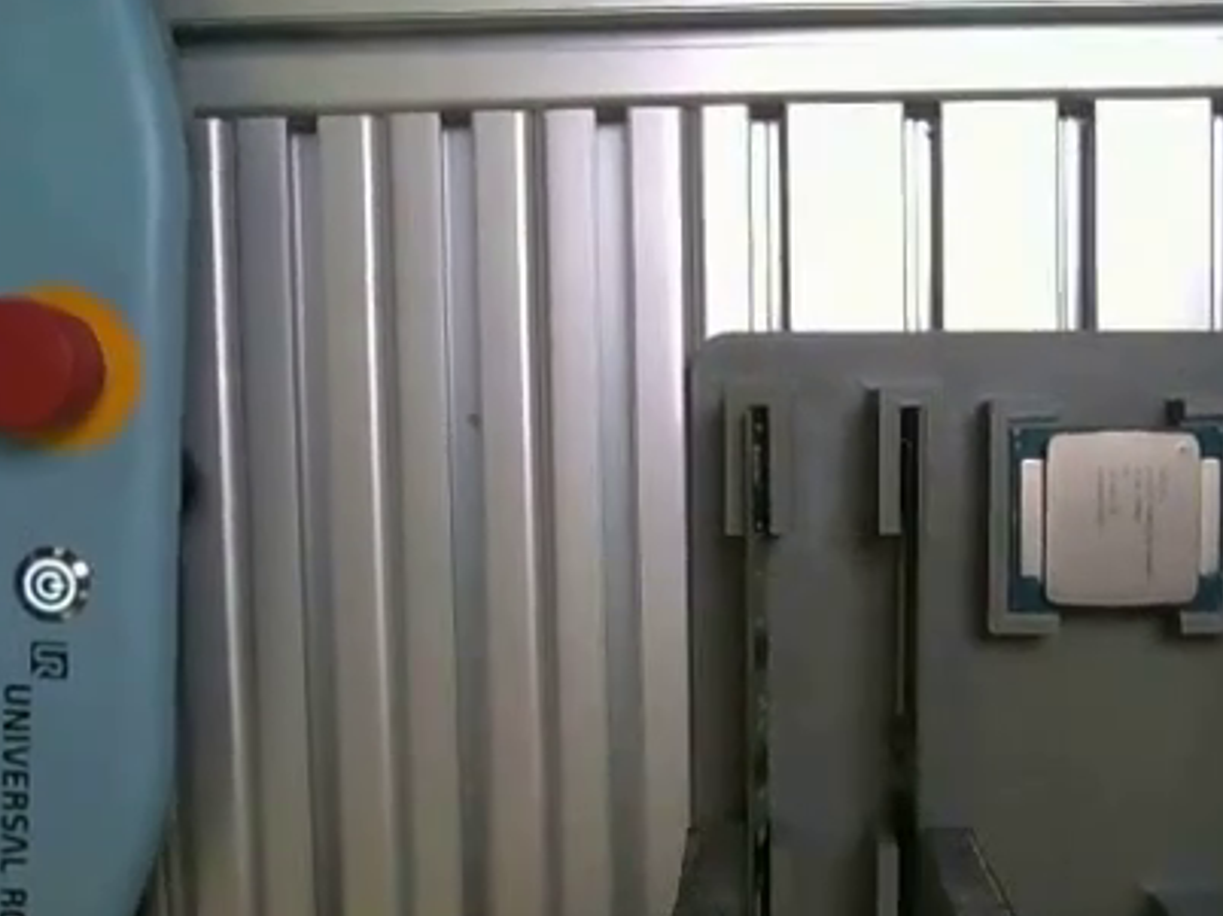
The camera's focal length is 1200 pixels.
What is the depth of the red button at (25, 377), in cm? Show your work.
Physical size ~ 2.8 cm
Opposite edges: (25, 299), (25, 433)
Size in pixels = 433 - 299 = 134 px
Depth = focal length * physical size / size in pixels = 1200 * 2.8 / 134 = 25.1 cm
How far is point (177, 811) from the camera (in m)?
0.320
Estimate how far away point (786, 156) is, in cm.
30.8
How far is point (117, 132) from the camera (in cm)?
26.6
